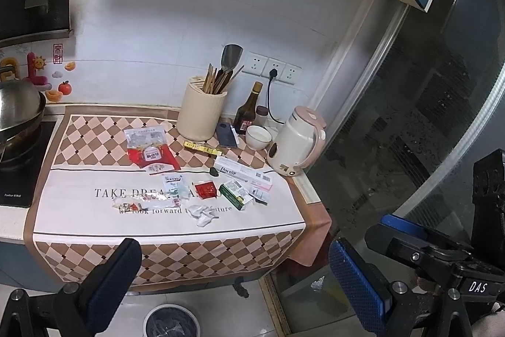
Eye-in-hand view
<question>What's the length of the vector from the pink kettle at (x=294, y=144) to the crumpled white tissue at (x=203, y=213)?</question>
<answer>roughly 15.7 inches</answer>
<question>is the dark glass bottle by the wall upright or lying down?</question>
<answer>Upright</answer>
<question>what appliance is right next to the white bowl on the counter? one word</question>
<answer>Kettle</answer>
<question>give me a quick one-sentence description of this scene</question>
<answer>A kitchen counter with a brown and white patterned cloth holds small packets, boxes, a kettle and a utensil holder, with black gripper jaws in the foreground.</answer>
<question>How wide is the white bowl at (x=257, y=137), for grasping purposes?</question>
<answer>roughly 4.1 inches</answer>
